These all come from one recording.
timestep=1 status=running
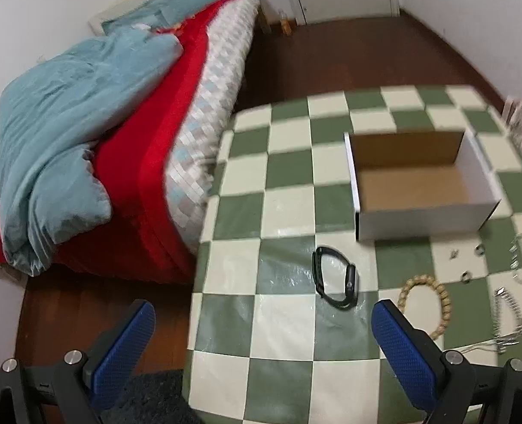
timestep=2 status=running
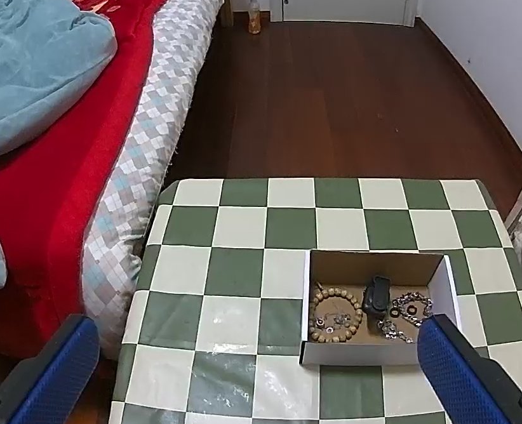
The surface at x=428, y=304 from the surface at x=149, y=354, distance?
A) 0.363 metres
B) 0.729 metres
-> A
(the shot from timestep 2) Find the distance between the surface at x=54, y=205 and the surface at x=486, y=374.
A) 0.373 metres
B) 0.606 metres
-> B
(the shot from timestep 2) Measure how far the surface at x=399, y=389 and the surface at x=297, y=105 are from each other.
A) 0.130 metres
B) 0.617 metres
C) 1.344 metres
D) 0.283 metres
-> C
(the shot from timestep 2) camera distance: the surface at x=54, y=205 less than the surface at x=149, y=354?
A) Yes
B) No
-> B
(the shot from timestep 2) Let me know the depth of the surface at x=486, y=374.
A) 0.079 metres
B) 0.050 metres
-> A
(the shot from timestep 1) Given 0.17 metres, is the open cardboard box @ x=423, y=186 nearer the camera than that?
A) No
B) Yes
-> A
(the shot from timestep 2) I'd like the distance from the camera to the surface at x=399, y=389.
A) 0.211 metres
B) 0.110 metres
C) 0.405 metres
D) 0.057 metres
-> C
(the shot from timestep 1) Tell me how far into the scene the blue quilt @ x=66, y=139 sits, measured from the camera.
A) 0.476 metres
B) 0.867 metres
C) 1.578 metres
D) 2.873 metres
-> A
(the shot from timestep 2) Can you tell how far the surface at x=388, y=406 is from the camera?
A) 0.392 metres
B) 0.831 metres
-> A
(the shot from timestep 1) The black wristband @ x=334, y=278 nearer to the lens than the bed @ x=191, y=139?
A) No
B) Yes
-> B
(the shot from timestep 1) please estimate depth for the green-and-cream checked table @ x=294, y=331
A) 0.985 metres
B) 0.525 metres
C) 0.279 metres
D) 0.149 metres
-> C
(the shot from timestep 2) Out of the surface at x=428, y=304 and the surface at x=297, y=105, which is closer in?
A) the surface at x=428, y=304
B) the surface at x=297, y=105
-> A
